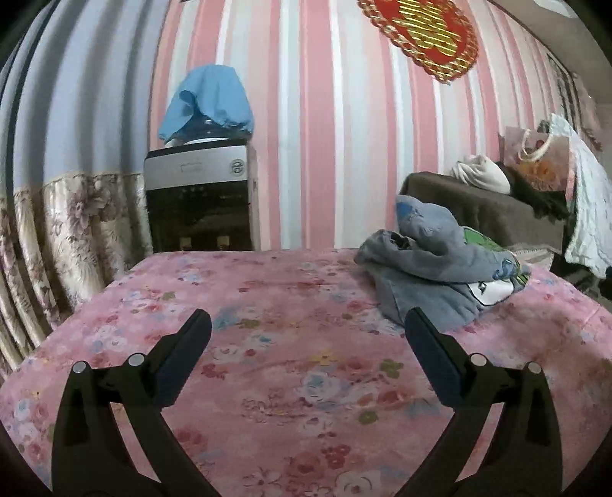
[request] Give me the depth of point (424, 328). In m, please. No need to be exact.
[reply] I'd say 0.09 meters.
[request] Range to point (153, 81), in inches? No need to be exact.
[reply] I'd estimate 29 inches.
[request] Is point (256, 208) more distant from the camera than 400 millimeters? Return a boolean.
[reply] true
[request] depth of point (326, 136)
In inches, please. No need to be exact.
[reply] 36 inches, roughly.
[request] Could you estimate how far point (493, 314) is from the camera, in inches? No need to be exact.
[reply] It's 10 inches away.
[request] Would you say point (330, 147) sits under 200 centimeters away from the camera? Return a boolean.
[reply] true
